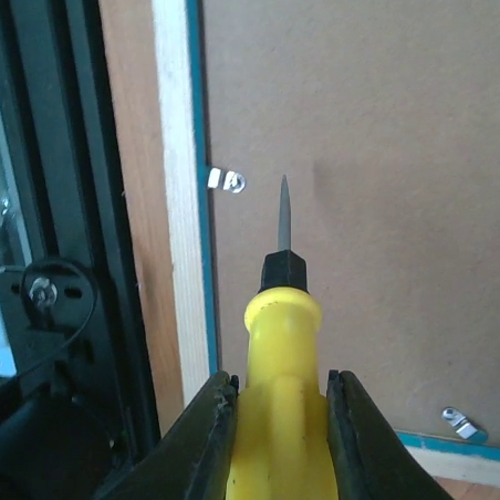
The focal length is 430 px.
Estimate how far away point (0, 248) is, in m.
0.238
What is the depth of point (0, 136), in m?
0.218
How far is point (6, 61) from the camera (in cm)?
20.6
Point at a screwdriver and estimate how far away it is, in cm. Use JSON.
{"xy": [281, 461], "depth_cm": 7.6}
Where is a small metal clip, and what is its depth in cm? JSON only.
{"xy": [229, 180], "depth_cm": 19.9}
